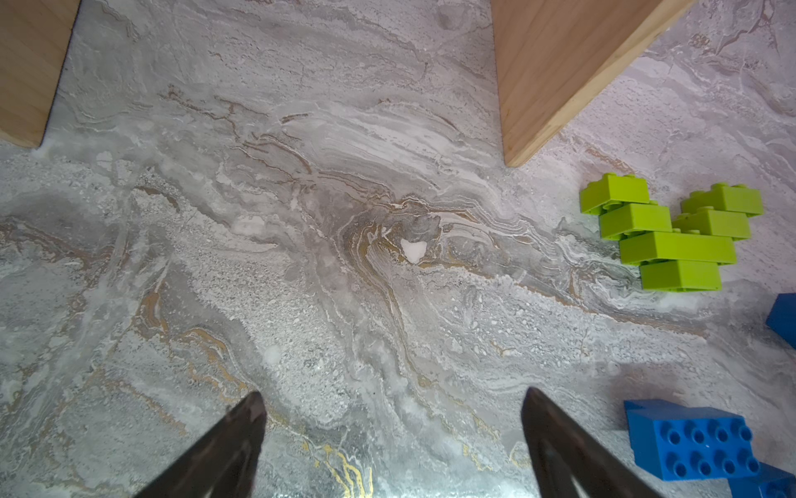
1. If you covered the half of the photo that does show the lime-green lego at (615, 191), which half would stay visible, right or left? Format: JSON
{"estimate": "left"}
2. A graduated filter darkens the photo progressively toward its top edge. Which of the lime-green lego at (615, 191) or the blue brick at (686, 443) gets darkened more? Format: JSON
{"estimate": "the lime-green lego"}
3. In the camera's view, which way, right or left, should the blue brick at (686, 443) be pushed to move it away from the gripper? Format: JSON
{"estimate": "right"}
